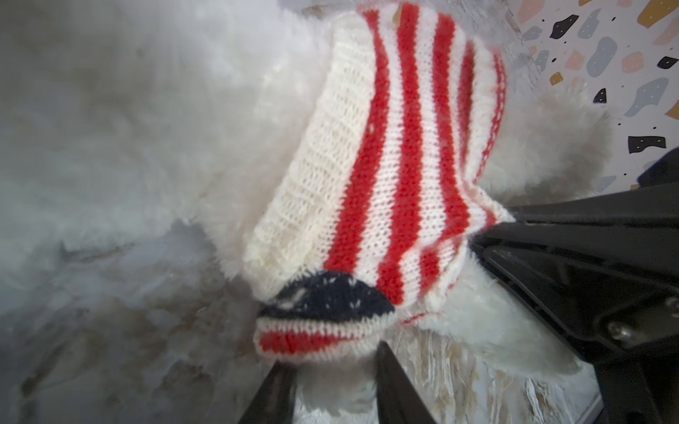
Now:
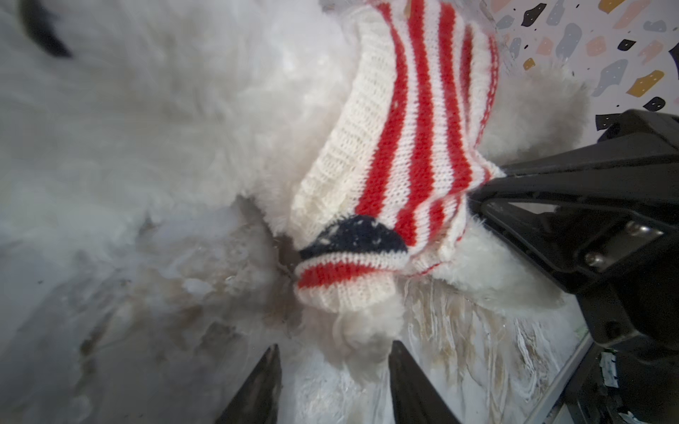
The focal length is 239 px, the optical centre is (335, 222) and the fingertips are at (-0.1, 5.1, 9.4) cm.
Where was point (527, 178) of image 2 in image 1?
[540, 227]
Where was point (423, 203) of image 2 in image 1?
[409, 252]
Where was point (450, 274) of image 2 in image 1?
[439, 326]
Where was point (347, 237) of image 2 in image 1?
[317, 298]
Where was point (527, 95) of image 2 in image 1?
[538, 122]
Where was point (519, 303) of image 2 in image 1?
[523, 363]
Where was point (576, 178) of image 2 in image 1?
[603, 236]
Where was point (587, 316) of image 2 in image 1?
[605, 397]
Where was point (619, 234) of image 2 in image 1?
[654, 308]
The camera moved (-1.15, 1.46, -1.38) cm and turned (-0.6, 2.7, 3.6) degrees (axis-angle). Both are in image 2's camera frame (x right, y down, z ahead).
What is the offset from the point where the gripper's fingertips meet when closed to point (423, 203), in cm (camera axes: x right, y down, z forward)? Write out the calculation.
Same point in image 1: (409, 252)
Lens distortion: small
Corrected for the turn = (409, 252) rotated by (0.6, -2.7, -3.6) degrees = (398, 245)
Parallax in y = 245 - 203 = 42 px
Pixels from centre = 245 - 222 = 23 px
Depth = (focal length · move down - pixels from centre · move ahead) / parallax = (239 · 1.46 - 23 · (-1.38)) / 42 = (348.94 - (-31.74)) / 42 = 380.68 / 42 = 9.1 cm
Right of the camera = (x - centre x) · depth / focal length = (423 - 335) · 9.1 / 239 = 3.4 cm
Down from the camera = (y - centre y) · depth / focal length = (203 - 222) · 9.1 / 239 = -0.7 cm
From the fingertips = (right, down, depth) - fingertips = (3.4, -0.7, 9.1) - (-0.1, 5.1, 9.4) = (3.5, -5.8, -0.3) cm
Is that point where the fingertips would close? no
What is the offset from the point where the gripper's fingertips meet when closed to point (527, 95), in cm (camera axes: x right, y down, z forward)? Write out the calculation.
Same point in image 1: (538, 122)
Lens distortion: small, but non-square pixels can throw off triangulation
Depth by eye ≈ 13.6 cm
Right of the camera ≈ 10.9 cm
Down from the camera ≈ -6.8 cm
From the fingertips = (right, down, depth) - fingertips = (10.9, -6.8, 13.6) - (-0.1, 5.1, 9.4) = (11.0, -11.9, 4.2) cm
Is that point where the fingertips would close? no
